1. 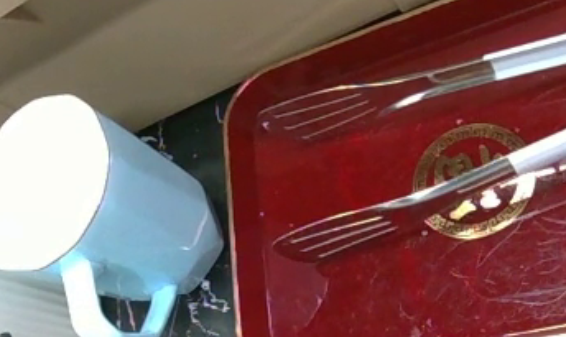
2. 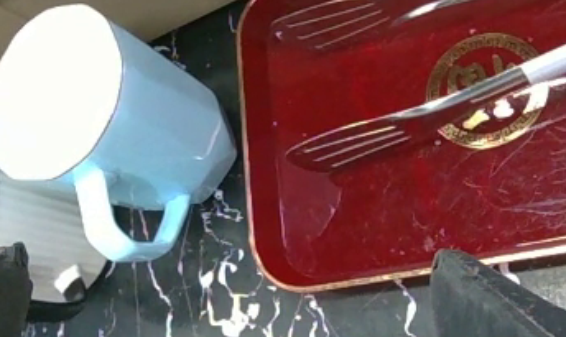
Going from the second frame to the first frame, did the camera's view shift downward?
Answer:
no
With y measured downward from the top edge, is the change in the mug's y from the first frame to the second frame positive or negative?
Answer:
negative
